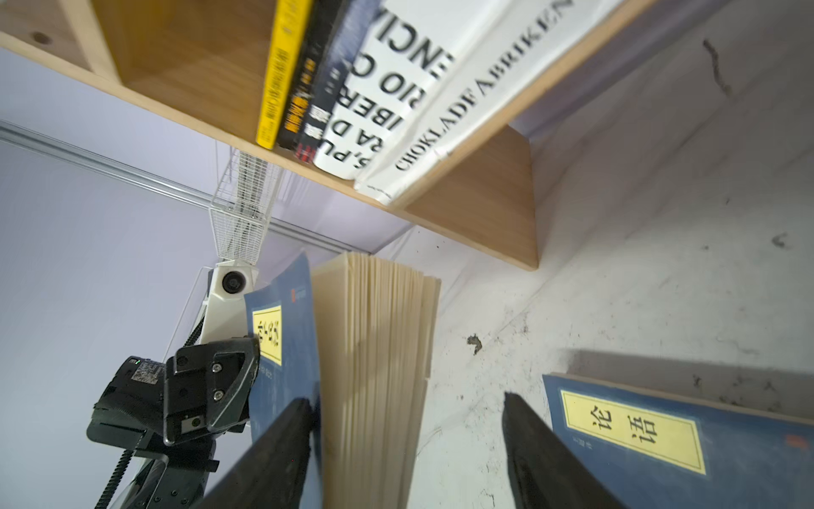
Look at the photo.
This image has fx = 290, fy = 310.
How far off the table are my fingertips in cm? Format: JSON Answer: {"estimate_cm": 24.8}
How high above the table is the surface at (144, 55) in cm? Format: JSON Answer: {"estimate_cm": 41.2}
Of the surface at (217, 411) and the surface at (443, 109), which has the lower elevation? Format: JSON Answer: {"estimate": "surface at (443, 109)"}
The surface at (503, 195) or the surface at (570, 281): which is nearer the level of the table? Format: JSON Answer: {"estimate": "surface at (570, 281)"}
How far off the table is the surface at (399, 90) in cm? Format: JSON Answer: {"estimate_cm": 26.1}
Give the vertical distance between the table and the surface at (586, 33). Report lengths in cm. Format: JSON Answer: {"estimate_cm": 21.0}
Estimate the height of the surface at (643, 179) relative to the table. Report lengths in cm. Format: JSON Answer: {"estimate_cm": 0.0}
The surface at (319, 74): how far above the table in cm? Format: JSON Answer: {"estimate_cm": 30.4}
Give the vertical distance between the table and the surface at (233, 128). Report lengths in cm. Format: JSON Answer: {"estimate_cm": 34.8}
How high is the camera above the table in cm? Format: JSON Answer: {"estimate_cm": 30.1}
